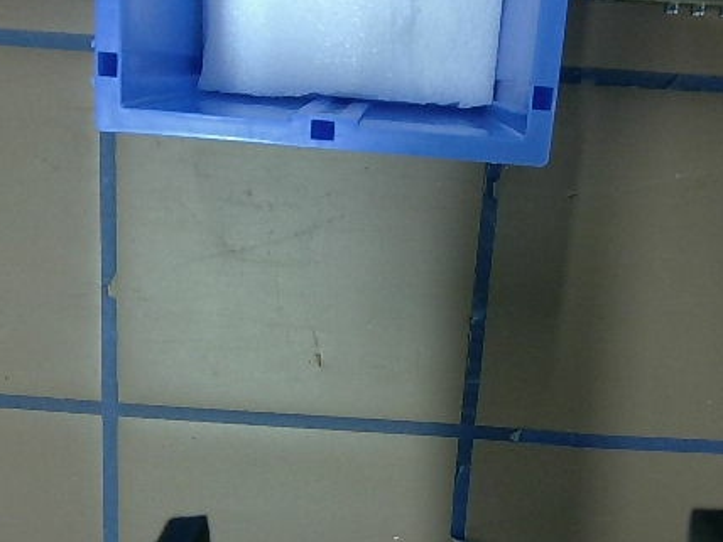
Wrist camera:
farther from camera (the surface at column 534, row 461 vs the surface at column 678, row 32): the surface at column 534, row 461
the surface at column 269, row 531 z-depth: 543 mm
Euclidean distance the surface at column 269, row 531 to the surface at column 318, row 446: 72 mm
camera-to-surface at column 157, row 326 distance: 507 mm
Euclidean distance the surface at column 534, row 461 to the surface at column 157, row 326: 264 mm
the surface at column 181, row 151 observed depth: 477 mm
the surface at column 318, row 446 camera distance: 526 mm
camera range to the surface at column 374, row 353: 507 mm
